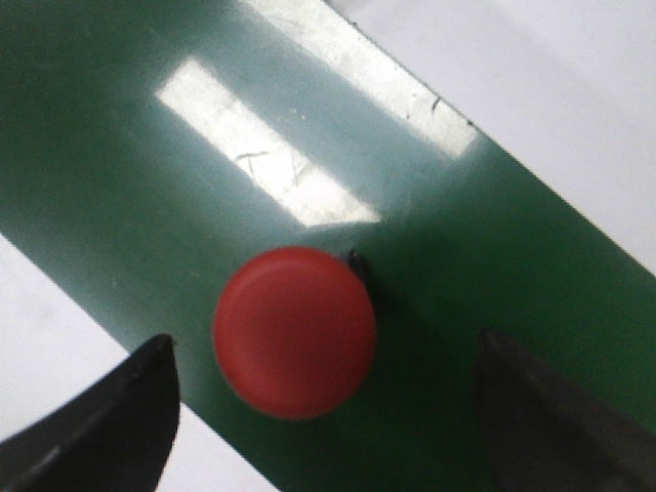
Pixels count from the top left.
In the wrist camera image, what side-to-side and up-down translation aligns the tool tip with the cap seen at (294, 332) in cm? Leave out the unit. Count left and down as positive. [+0.9, -1.3]
